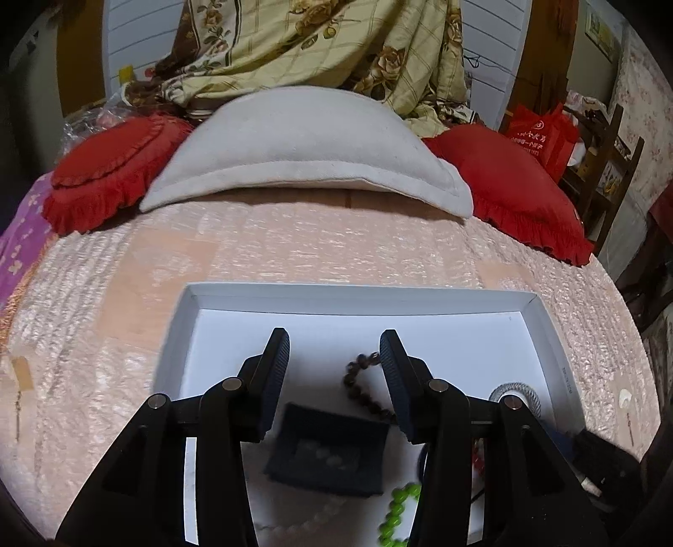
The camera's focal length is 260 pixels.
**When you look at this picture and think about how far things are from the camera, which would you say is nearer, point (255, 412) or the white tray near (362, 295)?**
point (255, 412)

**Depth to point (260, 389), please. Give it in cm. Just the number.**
7.4

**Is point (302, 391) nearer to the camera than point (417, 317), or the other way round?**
point (302, 391)

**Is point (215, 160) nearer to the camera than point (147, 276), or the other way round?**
point (147, 276)

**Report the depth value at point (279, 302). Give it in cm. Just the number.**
19.6

